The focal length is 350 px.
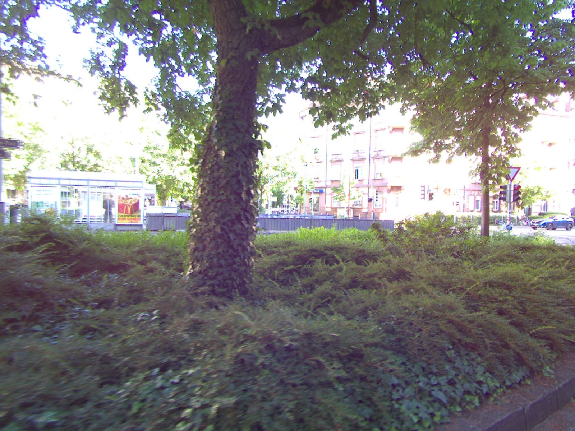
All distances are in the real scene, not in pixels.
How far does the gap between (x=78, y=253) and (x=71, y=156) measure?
38.4 m

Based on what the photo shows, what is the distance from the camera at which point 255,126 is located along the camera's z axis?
4732 millimetres

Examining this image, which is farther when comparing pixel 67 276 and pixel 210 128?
pixel 67 276

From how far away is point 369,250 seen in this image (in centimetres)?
637

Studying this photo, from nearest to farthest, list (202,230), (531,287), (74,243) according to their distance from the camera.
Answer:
(202,230), (531,287), (74,243)

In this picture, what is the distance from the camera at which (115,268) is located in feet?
16.3

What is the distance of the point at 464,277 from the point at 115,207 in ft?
59.1

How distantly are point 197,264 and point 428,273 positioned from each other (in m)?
2.60

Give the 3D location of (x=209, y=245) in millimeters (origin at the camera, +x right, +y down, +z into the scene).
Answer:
(-852, 310, 3829)

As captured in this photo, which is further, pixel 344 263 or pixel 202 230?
pixel 344 263

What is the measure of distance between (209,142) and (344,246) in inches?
145

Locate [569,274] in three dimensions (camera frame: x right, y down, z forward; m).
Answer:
(4.20, 0.85, 5.35)

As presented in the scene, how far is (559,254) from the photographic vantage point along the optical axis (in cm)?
633

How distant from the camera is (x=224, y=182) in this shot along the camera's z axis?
3863 mm

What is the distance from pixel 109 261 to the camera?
4584 millimetres

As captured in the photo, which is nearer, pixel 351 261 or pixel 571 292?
pixel 571 292

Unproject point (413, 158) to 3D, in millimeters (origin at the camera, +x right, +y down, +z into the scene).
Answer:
(16337, -7074, 46525)

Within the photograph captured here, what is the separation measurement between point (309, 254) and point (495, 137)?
30.3 feet

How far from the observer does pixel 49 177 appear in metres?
17.4

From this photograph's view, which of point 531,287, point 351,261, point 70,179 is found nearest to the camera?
point 531,287

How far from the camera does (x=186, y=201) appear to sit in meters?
3.86

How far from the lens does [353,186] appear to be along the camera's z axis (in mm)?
49772

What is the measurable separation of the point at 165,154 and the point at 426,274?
35.5 meters
